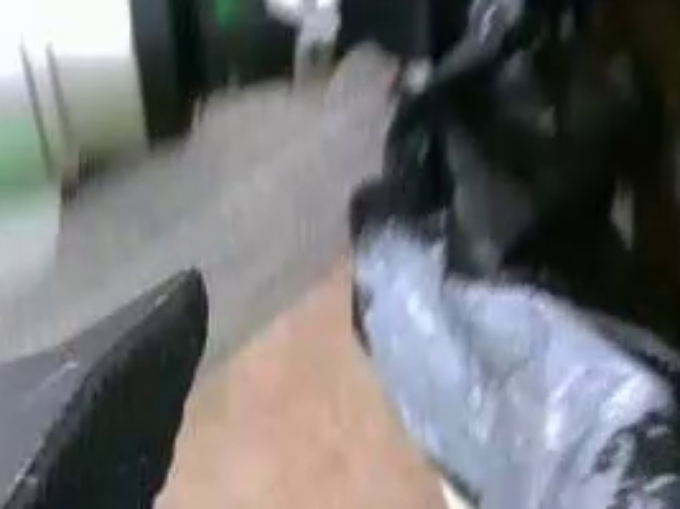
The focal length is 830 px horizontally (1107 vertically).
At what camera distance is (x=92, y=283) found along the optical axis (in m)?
1.037

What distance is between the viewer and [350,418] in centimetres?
85.3

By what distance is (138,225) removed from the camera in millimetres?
1094

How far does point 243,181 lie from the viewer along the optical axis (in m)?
1.113

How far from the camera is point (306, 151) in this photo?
113.5 cm

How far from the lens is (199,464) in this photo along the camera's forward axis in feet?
2.787
